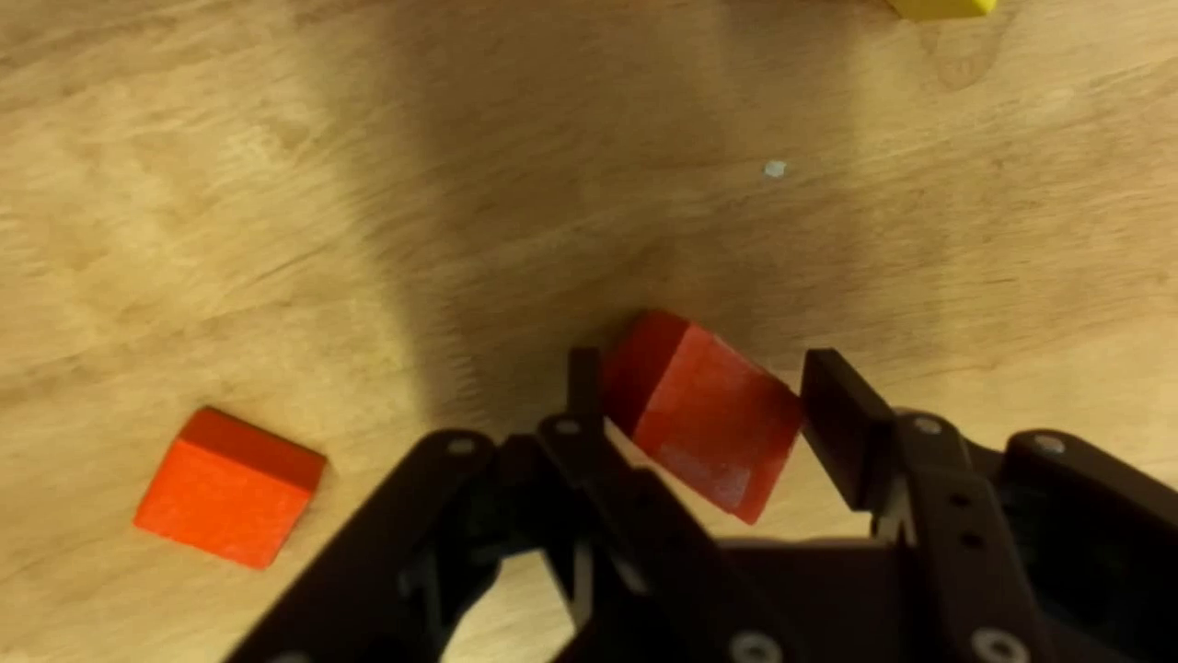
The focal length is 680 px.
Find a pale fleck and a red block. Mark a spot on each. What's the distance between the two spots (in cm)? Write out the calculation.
Pale fleck: at (774, 169), depth ≈ 16.3 cm
Red block: at (718, 415), depth ≈ 15.2 cm
Gap across the image ≈ 6.0 cm
Depth gap = 16.3 - 15.2 = 1.1 cm
Distance = √(gap across the image² + depth gap²) = √(6.0² + 1.1²) = 6.1 cm
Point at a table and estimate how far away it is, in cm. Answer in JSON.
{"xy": [185, 231], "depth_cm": 15.0}
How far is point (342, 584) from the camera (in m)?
0.09
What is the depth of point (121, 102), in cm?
13.8
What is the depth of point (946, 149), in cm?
16.8
